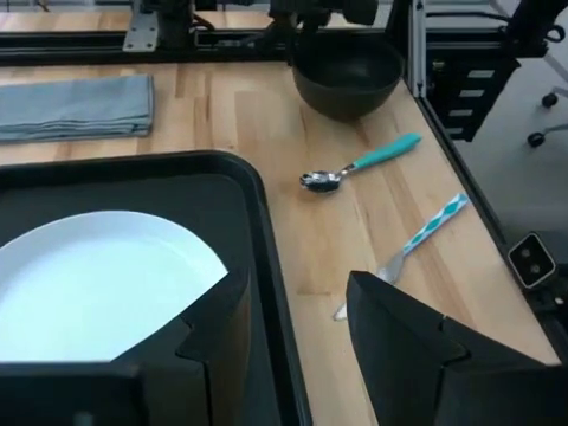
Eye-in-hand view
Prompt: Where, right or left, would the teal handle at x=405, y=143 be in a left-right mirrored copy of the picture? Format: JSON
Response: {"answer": "left"}

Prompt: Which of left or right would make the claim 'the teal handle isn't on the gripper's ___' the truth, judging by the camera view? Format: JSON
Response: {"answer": "left"}

